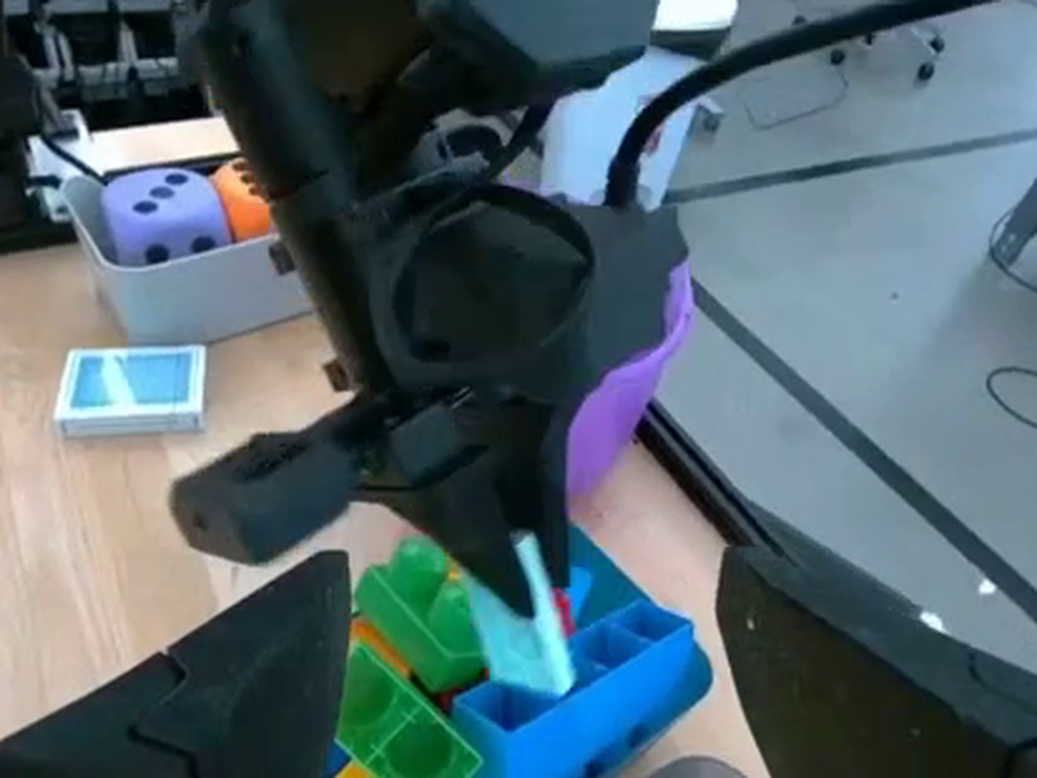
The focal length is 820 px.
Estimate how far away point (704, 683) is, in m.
0.37
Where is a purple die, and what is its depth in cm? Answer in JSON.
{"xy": [161, 202], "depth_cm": 57.6}
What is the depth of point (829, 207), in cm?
271.7
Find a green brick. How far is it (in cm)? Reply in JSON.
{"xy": [402, 739], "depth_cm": 29.8}
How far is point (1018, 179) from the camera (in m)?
3.00
